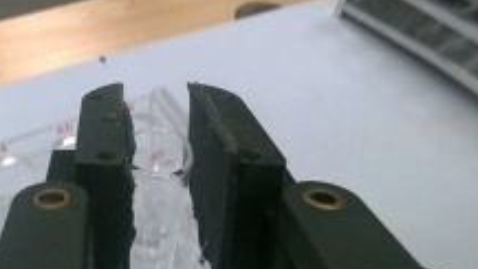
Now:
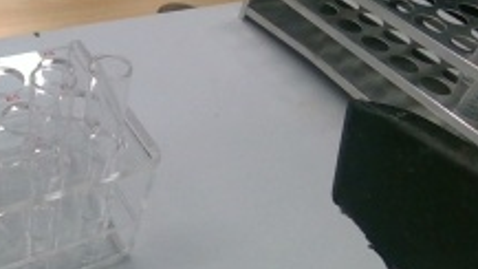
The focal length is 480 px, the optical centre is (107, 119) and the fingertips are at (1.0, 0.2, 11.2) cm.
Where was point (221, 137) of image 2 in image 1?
[335, 176]
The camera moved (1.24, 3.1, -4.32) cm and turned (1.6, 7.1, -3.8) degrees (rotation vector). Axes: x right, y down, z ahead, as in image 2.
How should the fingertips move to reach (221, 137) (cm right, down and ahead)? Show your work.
Same point in image 1: (335, 176)
Lens distortion: small
Corrected for the turn = (335, 176) rotated by (-1.6, -7.1, 3.8) degrees = (262, 199)
Shift in y = 199 - 137 = 62 px
Pixels from centre = 199 - 119 = 80 px
Depth = (focal length * move down - pixels from centre * move ahead) / shift = (480 * 3.1 - 80 * (-4.32)) / 62 = (1488 - (-345.6)) / 62 = 1833.6 / 62 = 29.6 cm
Right of the camera = (x - centre x) * depth / focal length = (221 - 107) * 29.6 / 480 = 7.0 cm
Down from the camera = (y - centre y) * depth / focal length = (137 - 119) * 29.6 / 480 = 1.1 cm
From the fingertips = (right, down, depth) - fingertips = (7.0, 1.1, 29.6) - (1.0, 0.2, 11.2) = (6.0, 0.9, 18.4) cm
Between the fingers? no
